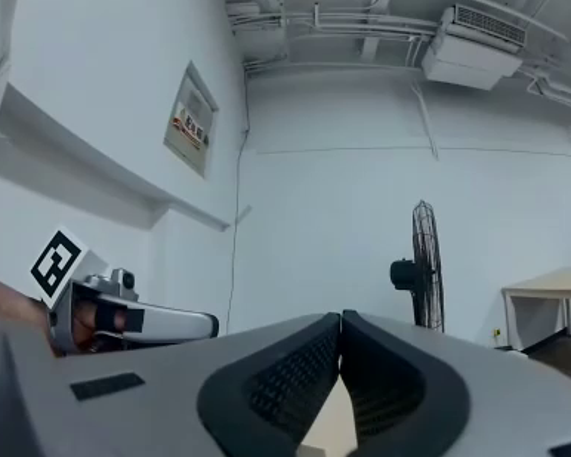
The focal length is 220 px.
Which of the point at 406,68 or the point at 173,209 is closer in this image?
the point at 173,209

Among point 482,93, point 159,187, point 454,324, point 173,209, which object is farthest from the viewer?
point 482,93

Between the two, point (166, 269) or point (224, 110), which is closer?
point (166, 269)

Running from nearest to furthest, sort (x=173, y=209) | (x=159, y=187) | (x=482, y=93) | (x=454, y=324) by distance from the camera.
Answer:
(x=159, y=187)
(x=173, y=209)
(x=454, y=324)
(x=482, y=93)

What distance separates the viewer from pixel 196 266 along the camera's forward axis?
1.35m

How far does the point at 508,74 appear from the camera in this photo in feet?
4.05

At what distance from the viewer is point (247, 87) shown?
210.3 cm

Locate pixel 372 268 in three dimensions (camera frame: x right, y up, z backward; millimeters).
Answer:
(655, -323, -1639)

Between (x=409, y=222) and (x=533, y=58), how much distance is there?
2618mm

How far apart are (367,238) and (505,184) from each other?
161.4cm

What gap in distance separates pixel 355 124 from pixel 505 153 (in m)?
1.72

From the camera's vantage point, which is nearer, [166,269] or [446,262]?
[166,269]

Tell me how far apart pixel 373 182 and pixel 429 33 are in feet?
5.22

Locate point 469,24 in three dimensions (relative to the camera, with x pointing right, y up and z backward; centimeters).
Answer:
(139.5, 169.9, -96.8)

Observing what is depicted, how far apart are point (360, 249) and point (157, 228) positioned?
4.435ft

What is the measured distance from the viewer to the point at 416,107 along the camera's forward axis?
180.3 cm

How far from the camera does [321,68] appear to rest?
1964mm

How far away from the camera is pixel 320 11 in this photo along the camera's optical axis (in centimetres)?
140.6

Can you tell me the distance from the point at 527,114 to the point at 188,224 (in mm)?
3843

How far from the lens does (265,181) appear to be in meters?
1.90

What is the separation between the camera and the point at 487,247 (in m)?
1.47

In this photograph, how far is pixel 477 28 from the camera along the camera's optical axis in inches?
38.41

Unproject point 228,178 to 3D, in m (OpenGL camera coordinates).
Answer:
(-0.442, 0.374, -1.722)
